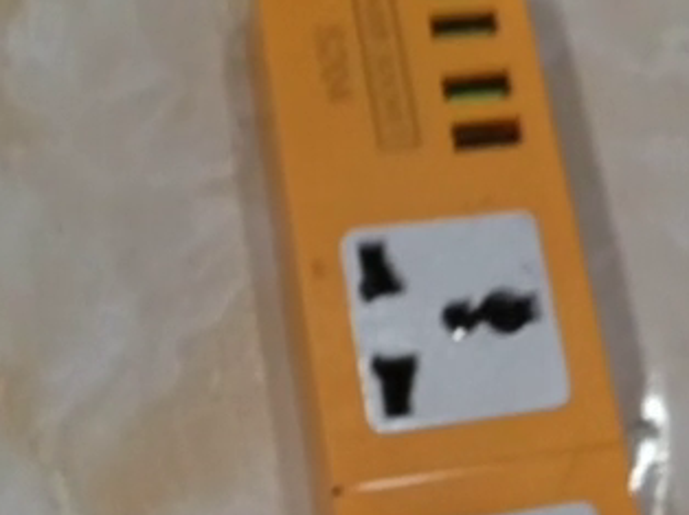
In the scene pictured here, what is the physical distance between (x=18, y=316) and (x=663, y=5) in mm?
153

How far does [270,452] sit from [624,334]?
0.073m

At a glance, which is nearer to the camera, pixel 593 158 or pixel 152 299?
pixel 152 299

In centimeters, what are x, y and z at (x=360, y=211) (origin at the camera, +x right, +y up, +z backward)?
(0.3, 0.8, -18.6)

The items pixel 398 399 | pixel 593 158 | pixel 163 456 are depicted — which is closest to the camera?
pixel 398 399

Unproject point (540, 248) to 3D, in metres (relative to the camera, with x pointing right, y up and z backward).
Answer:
(0.033, 0.001, -0.187)

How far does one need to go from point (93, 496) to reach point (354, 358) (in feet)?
0.185

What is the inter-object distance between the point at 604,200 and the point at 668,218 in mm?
14

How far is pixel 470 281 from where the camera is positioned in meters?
0.184

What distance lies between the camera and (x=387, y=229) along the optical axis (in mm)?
185

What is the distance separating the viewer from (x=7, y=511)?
7.61 inches

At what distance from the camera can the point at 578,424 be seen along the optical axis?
17.9 centimetres

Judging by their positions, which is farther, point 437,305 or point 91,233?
point 91,233

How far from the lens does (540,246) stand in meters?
0.187

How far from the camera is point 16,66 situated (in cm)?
21.8

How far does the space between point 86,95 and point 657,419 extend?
0.129m

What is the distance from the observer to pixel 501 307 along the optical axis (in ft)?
0.601

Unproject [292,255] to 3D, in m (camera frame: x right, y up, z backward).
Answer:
(-0.009, 0.000, -0.186)

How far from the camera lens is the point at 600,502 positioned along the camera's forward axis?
0.175 metres

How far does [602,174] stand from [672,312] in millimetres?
32

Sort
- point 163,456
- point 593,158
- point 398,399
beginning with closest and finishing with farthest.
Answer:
point 398,399, point 163,456, point 593,158

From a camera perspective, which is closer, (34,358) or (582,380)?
(582,380)

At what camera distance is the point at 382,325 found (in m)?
0.180
